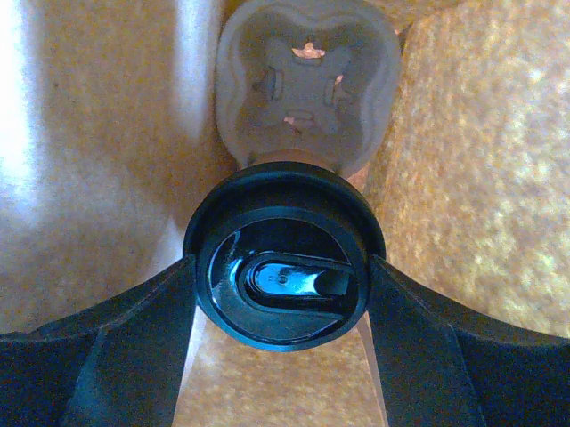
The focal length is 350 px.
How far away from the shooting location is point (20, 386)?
1.20 inches
